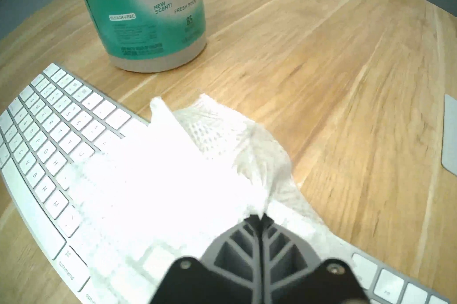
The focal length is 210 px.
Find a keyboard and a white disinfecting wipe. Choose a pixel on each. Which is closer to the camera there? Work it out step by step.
Keyboard: at (61, 121), depth ≈ 15.4 cm
White disinfecting wipe: at (153, 199), depth ≈ 12.8 cm
Depths: 12.8 < 15.4
Closer: white disinfecting wipe
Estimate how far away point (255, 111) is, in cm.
18.0
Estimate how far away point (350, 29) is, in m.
0.275
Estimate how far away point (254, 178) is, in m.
0.146
